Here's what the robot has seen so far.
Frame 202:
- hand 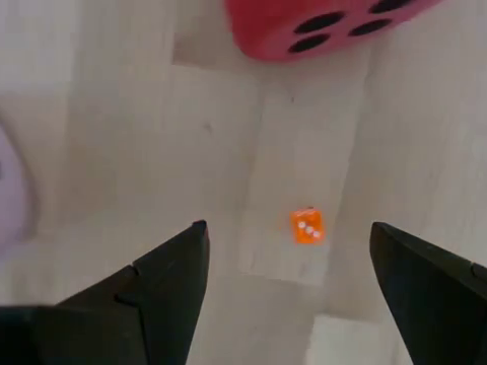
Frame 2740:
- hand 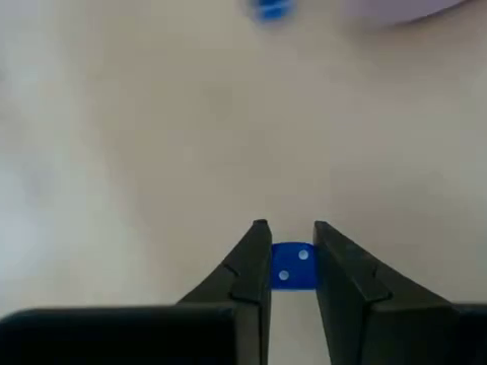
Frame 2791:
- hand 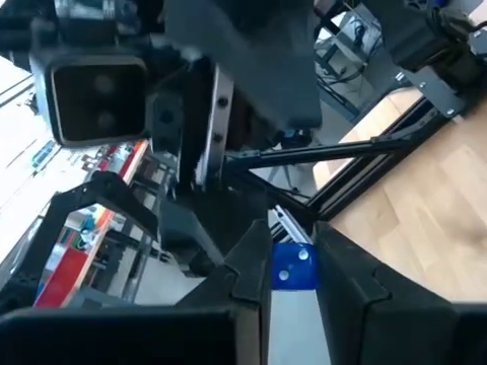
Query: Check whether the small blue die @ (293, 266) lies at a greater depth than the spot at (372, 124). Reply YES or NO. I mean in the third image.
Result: NO
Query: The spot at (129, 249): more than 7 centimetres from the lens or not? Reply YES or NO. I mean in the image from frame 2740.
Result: YES
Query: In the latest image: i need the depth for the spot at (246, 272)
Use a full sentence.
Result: The range from the camera to the spot at (246, 272) is 7.0 centimetres.
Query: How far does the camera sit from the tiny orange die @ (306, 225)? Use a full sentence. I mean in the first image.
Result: The tiny orange die @ (306, 225) is at a depth of 16.4 centimetres.
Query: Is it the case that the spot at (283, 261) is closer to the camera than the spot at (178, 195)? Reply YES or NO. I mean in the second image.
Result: YES
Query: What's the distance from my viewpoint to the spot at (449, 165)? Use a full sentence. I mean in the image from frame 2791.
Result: The spot at (449, 165) has a depth from the camera of 45.8 centimetres.
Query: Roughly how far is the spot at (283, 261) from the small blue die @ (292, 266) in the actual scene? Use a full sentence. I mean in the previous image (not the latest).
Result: The distance separating the spot at (283, 261) and the small blue die @ (292, 266) is roughly 0.3 centimetres.
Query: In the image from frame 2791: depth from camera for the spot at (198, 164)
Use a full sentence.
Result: By my estimate, the spot at (198, 164) is 18.7 centimetres from the camera.
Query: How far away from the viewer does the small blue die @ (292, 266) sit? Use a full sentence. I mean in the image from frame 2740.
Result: The depth of the small blue die @ (292, 266) is 9.3 centimetres.
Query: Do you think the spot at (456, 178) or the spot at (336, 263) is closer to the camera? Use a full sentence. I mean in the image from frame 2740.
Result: When the spot at (456, 178) and the spot at (336, 263) are compared by distance to the camera, the closer is the spot at (336, 263).
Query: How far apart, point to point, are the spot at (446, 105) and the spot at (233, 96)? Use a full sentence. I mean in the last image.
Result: Measured point to point, the spot at (446, 105) and the spot at (233, 96) are 45.5 centimetres apart.
